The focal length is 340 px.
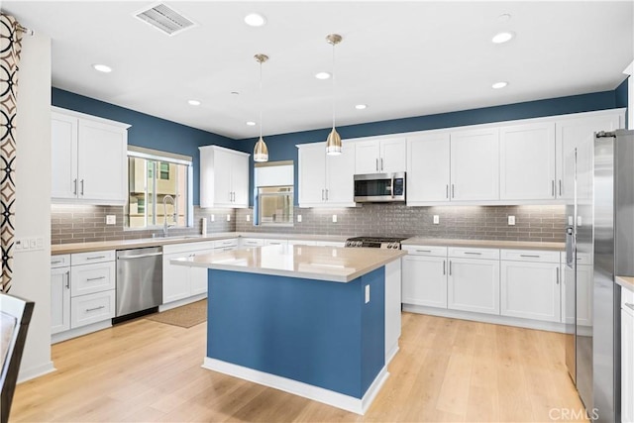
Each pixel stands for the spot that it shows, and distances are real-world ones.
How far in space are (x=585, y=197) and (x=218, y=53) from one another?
2.99m

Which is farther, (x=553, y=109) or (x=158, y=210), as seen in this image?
(x=158, y=210)

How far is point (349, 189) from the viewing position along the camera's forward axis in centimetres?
511

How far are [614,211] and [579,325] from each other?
2.92 feet

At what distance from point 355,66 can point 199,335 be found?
123 inches

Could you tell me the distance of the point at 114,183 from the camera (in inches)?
159

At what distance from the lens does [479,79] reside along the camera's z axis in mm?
3561

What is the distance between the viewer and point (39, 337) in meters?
2.72

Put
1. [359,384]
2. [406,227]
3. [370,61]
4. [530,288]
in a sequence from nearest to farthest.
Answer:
[359,384], [370,61], [530,288], [406,227]

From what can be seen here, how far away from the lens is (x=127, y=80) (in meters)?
3.59

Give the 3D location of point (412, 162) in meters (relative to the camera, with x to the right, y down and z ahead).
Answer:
(1.30, -0.66, 4.67)

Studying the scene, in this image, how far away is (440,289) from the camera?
4.21 m

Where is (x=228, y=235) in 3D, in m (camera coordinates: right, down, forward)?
(-1.43, 0.38, 5.55)

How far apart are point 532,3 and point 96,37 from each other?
320 cm

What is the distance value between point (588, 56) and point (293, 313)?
11.1 feet

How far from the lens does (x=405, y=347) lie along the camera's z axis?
3.29 metres

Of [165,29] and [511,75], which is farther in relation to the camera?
[511,75]

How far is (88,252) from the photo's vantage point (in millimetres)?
3596

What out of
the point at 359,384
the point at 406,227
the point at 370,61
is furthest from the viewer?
the point at 406,227

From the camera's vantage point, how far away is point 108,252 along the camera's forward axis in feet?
12.5

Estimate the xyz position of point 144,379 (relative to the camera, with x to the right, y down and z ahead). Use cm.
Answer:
(-133, 129, 264)

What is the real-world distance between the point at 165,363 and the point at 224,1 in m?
2.84

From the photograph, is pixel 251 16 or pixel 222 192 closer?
pixel 251 16
